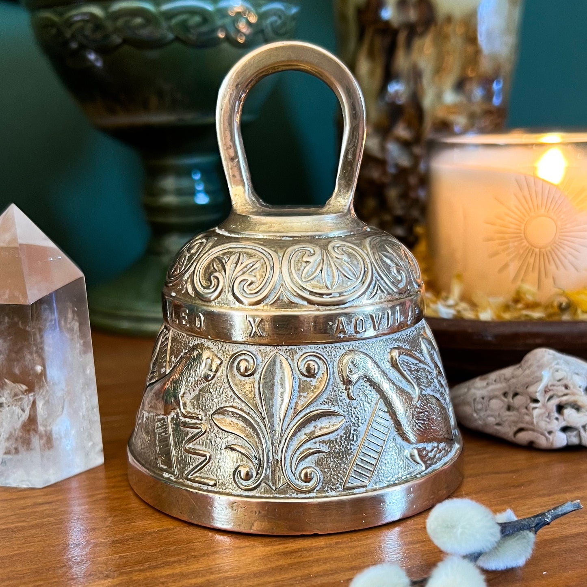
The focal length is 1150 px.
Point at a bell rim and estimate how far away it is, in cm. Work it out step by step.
Pixel: (296, 507)
Opposite edges: (141, 498), (458, 486)
Size in pixels = √((458 - 141)² + (498 - 486)²) = 317 px
True size ≈ 6.6 cm
Depth = focal length · true size / size in pixels = 1150 · 6.6 / 317 = 23.9 cm
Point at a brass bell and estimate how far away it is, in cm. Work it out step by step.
Pixel: (293, 356)
Opposite edges: (290, 42), (297, 531)
Size in pixels = √((297 - 290)² + (531 - 42)²) = 489 px
True size ≈ 10.3 cm
Depth = focal length · true size / size in pixels = 1150 · 10.3 / 489 = 24.2 cm
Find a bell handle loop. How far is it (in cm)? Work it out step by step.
Pixel: (233, 114)
Opposite edges: (276, 209), (291, 41)
Size in pixels = √((291 - 276)² + (209 - 41)²) = 169 px
True size ≈ 3.8 cm
Depth = focal length · true size / size in pixels = 1150 · 3.8 / 169 = 25.9 cm
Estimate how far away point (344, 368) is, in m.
0.240
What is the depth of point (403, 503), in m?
0.242
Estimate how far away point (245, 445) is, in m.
0.239
